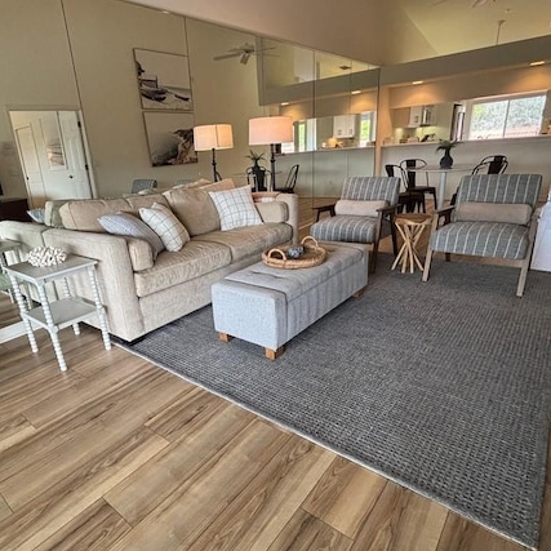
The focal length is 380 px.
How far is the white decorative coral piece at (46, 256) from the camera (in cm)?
227.7
